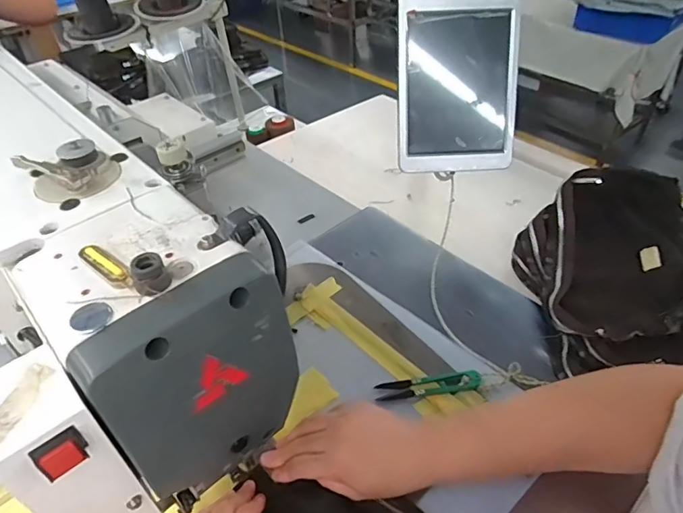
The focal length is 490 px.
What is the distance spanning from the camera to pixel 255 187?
0.771 m

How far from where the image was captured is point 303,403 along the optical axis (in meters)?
0.487

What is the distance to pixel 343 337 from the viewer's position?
55.3 cm

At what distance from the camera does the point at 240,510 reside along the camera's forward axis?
38.6 cm

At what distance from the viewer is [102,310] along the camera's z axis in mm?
249

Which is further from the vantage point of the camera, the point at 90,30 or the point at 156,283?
the point at 90,30

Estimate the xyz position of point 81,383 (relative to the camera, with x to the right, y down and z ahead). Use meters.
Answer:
(-0.121, 0.059, 0.229)

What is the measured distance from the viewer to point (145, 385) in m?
0.245

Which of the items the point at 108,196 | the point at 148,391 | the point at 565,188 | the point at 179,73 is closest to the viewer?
the point at 148,391

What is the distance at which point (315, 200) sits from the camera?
0.753m

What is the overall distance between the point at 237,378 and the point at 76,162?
0.628 ft

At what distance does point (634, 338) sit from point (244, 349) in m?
0.379

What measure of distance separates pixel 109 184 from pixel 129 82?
1.347 meters

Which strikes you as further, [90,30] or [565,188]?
[90,30]

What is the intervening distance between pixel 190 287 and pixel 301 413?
265 millimetres

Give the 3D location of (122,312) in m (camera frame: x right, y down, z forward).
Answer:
(-0.111, 0.028, 0.249)

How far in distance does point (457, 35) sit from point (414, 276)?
0.313 m

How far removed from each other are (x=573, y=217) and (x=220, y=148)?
504 mm

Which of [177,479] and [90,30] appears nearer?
[177,479]

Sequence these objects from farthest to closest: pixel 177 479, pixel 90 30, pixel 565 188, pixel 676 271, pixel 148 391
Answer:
pixel 90 30, pixel 565 188, pixel 676 271, pixel 177 479, pixel 148 391

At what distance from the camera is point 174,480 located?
29.3cm

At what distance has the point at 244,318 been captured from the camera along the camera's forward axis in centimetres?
27.2

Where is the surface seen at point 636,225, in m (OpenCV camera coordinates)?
(0.353, -0.038, 0.589)
